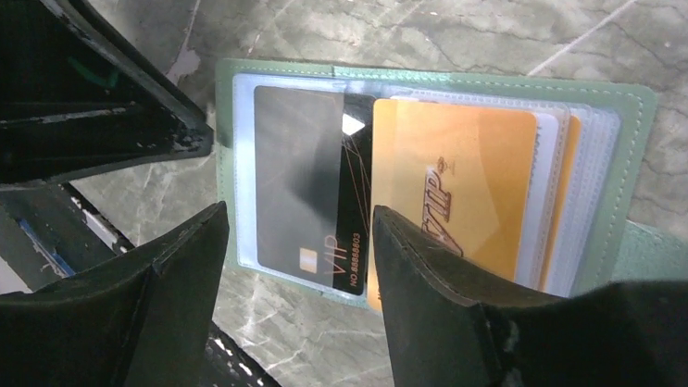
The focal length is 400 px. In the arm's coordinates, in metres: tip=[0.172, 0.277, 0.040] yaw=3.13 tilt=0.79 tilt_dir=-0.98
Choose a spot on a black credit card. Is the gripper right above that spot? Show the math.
Black credit card: pixel (303, 174)
Spot straight below the gripper: (333, 192)
Gap right in the picture ≈ -0.015 m
Gap up in the picture ≈ 0.006 m
Picture right, in the arm's axes = (cos(yaw), sin(yaw)) = (cos(3.13), sin(3.13)) = (-1.000, 0.012)
Picture up, in the arm's axes = (-sin(yaw), cos(yaw)) = (-0.012, -1.000)
Move = gap right × picture right + gap up × picture up = -0.015 × (-1.000, 0.012) + 0.006 × (-0.012, -1.000) = (0.015, -0.006) m
New position = tip + move = (0.172, 0.277) + (0.015, -0.006) = (0.187, 0.271) m
Length of the move = √(0.015² + (-0.006)²) = 0.016 m
Lined up (within 0.02 m)? 0.016 < 0.02, so yes
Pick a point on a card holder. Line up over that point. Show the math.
Card holder: pixel (631, 128)
Spot straight below the gripper: (333, 192)
Gap right in the picture ≈ 0.099 m
Gap up in the picture ≈ 0.035 m
Picture right, in the arm's axes = (cos(yaw), sin(yaw)) = (cos(3.13), sin(3.13)) = (-1.000, 0.012)
Picture up, in the arm's axes = (-sin(yaw), cos(yaw)) = (-0.012, -1.000)
Move = gap right × picture right + gap up × picture up = 0.099 × (-1.000, 0.012) + 0.035 × (-0.012, -1.000) = (-0.099, -0.034) m
New position = tip + move = (0.172, 0.277) + (-0.099, -0.034) = (0.073, 0.243) m
Length of the move = √((-0.099)² + (-0.034)²) = 0.105 m
Lined up before the move (within 0.02 m)? 0.105 ≥ 0.02, so no
